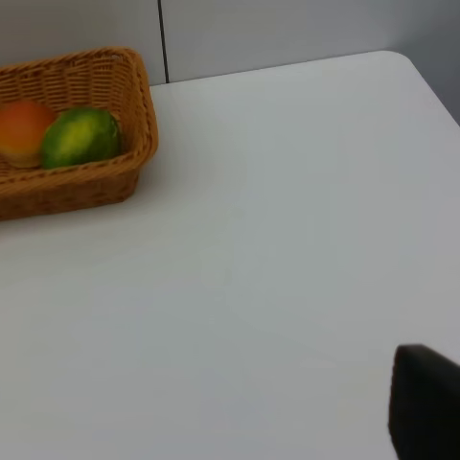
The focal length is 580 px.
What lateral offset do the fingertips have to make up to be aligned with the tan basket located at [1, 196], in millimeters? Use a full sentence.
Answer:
The arm's lateral step to align the jaws with the tan basket located at [1, 196] is 128 mm left.
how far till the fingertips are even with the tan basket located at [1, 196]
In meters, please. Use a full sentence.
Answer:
The tan basket located at [1, 196] lies ahead of the gripper tips, along the gripper axis, by 0.356 m.
